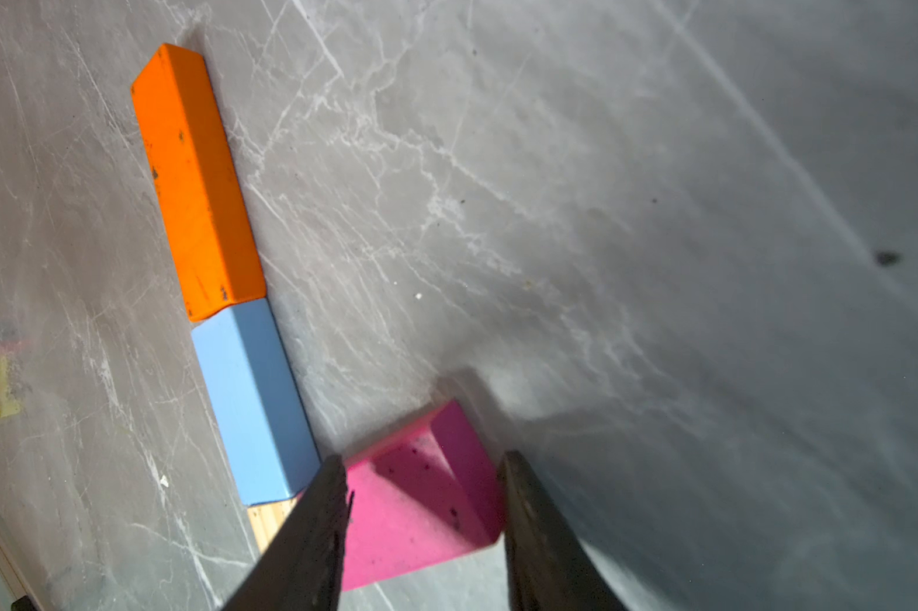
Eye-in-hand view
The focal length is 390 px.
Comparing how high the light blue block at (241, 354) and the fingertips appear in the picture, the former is higher.
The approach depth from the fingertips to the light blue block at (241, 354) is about 3.7 cm.
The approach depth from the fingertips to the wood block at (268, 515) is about 1.7 cm.
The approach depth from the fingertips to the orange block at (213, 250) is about 5.4 cm.
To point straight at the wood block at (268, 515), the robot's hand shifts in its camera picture down.
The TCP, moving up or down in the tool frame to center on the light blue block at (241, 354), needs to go 0.3 cm up.
